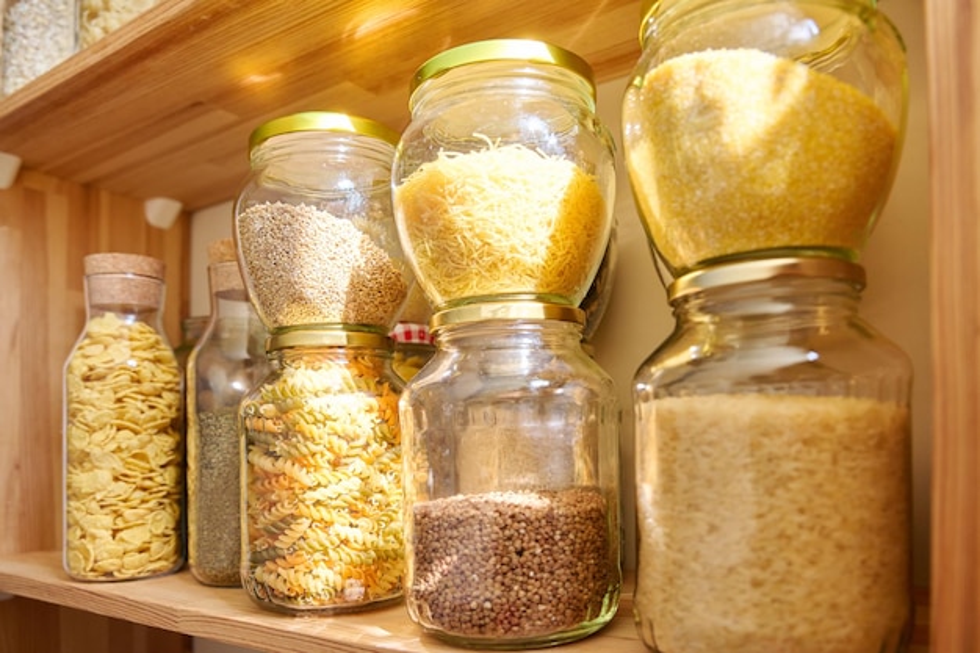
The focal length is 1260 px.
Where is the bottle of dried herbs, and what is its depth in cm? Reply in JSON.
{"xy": [218, 418], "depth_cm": 79.3}
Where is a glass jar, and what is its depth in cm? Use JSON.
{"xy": [512, 481], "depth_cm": 61.3}
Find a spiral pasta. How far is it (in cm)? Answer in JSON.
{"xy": [323, 486], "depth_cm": 66.6}
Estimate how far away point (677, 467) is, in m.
0.541
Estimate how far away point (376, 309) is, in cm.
70.9
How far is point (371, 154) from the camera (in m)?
0.723
